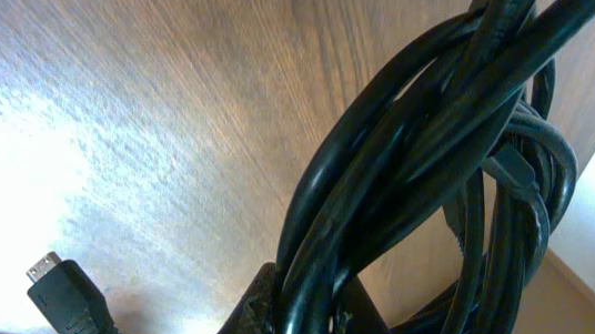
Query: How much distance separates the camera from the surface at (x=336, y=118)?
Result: It's about 27.8 cm away.
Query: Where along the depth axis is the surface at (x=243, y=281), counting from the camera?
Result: Maybe 40.2 cm.
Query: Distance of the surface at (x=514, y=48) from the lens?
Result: Maybe 6.9 cm.
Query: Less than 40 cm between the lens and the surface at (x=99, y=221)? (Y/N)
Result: Y
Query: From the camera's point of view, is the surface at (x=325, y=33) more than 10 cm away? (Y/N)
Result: Y
